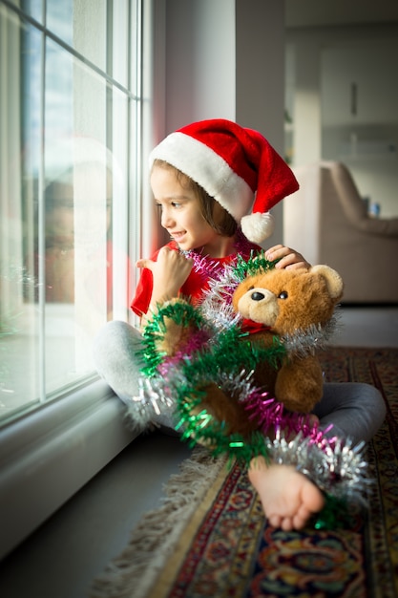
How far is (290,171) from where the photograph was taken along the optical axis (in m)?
1.09

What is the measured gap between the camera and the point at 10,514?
0.70 meters

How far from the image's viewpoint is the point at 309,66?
5.38 m

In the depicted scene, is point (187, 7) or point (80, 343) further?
point (187, 7)

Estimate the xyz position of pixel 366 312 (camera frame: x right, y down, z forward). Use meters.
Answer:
(0.97, 0.08, 3.48)

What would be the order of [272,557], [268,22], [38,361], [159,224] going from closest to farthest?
[272,557] → [38,361] → [159,224] → [268,22]

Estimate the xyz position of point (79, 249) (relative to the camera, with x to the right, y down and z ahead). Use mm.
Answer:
(-203, -84, 1021)

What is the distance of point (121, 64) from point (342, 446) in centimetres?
82

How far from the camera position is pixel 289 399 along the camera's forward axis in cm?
87

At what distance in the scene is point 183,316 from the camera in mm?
865

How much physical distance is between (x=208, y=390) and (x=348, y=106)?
19.0 ft

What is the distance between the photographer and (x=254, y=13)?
1508 mm

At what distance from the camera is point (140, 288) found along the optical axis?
1097 mm

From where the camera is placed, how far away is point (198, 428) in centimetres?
80

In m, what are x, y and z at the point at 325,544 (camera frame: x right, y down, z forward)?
(0.15, 0.29, 0.70)

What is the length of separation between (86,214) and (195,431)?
1.46 ft

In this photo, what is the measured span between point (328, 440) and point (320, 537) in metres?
0.16

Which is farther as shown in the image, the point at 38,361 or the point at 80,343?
the point at 80,343

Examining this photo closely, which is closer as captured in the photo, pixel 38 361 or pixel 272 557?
pixel 272 557

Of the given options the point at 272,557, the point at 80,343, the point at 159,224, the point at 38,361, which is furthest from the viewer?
the point at 159,224

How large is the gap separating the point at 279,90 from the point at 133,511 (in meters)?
1.23

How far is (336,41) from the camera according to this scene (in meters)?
5.42

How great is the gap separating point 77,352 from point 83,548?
1.26ft
